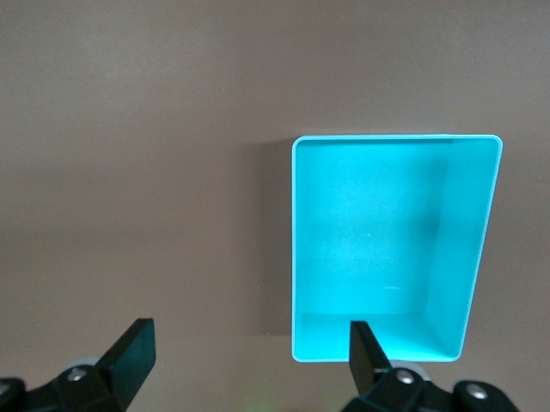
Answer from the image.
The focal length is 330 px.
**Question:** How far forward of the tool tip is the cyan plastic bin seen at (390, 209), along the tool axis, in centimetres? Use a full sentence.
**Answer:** The forward distance from the fingertips along the gripper's pointing direction to the cyan plastic bin seen at (390, 209) is 34.9 cm.

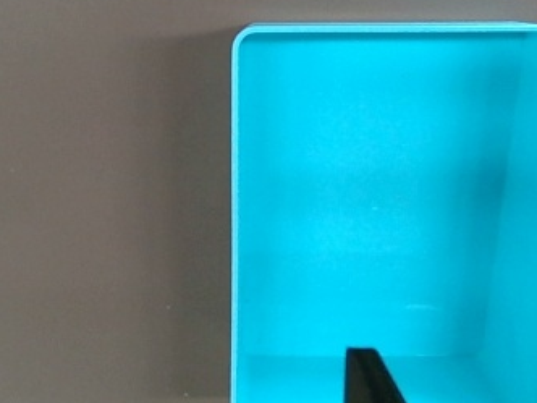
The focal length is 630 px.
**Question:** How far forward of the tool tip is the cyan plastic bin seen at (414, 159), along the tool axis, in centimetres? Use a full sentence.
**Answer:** The forward distance from the fingertips along the gripper's pointing direction to the cyan plastic bin seen at (414, 159) is 35.4 cm.

